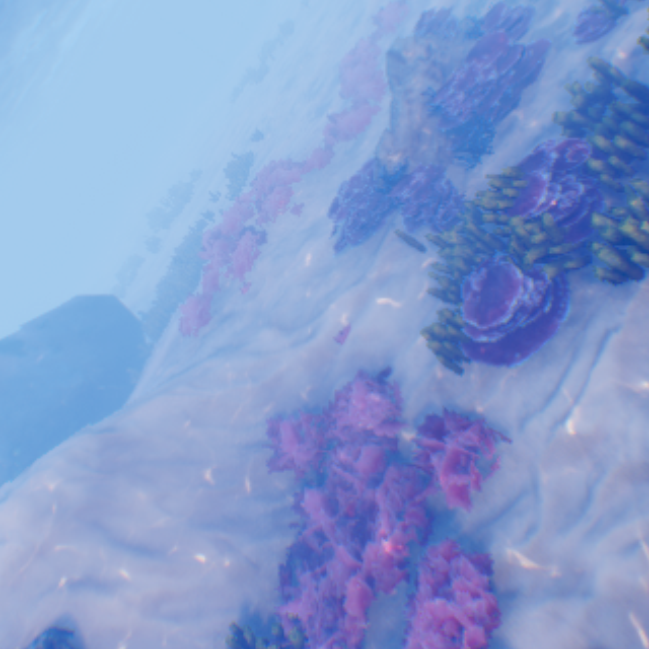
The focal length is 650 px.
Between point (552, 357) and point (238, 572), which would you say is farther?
point (238, 572)

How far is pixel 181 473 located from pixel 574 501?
256 inches

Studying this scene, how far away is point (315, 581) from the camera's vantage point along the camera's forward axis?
10099 millimetres

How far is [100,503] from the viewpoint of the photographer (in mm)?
11052

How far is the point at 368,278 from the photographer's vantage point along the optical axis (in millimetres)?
13540

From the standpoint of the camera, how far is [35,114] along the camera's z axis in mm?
60556

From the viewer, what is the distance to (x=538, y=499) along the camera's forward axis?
26.4ft

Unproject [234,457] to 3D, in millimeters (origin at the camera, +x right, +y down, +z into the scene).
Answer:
(-1655, 2244, 11977)

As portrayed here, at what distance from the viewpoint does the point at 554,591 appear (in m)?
7.38

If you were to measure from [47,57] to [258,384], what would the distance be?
43.5 m

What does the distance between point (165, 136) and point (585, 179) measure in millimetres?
70218

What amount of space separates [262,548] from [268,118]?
2263 centimetres

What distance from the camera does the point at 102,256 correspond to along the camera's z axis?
58794mm

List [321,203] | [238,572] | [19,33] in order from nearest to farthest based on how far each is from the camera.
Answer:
[238,572]
[321,203]
[19,33]

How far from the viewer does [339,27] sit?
27.6m

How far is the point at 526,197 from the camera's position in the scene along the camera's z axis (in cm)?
906

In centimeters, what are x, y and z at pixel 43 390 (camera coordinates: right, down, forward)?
(-904, 201, 2066)

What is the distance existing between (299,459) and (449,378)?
118 inches

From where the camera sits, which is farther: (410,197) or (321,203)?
(321,203)

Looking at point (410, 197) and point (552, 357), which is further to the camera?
point (410, 197)

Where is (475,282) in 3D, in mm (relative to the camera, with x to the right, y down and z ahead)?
(2134, -675, 9657)

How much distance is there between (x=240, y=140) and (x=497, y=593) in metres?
27.5

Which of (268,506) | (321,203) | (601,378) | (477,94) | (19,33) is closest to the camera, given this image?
(601,378)
